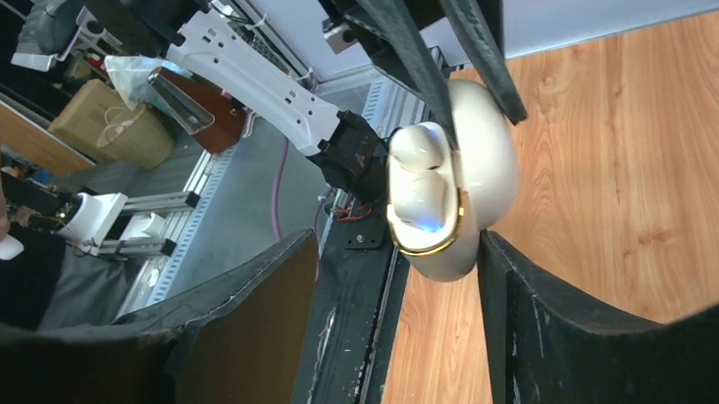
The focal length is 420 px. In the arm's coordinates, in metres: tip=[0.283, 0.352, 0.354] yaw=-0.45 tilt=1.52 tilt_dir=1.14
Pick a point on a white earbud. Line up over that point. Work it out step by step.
White earbud: pixel (414, 147)
Where the gripper would land: (553, 402)
Gap right in the picture ~ 0.021 m (measured in the arm's xy plane; from this camera angle, the point appears left of the landing spot)
Gap up in the picture ~ 0.014 m
Picture right, in the arm's axes = (cos(yaw), sin(yaw)) = (cos(-0.45), sin(-0.45)) = (0.900, -0.435)
Picture up, in the arm's axes = (-sin(yaw), cos(yaw)) = (0.435, 0.900)
Move = gap right * picture right + gap up * picture up = 0.021 * (0.900, -0.435) + 0.014 * (0.435, 0.900) = (0.025, 0.003) m
Target = tip + move = (0.283, 0.352) + (0.025, 0.003) = (0.308, 0.355) m
Length of the move = sqrt(0.025**2 + 0.003**2) = 0.025 m
Lined up already (within 0.02 m)? 0.025 >= 0.02, so no
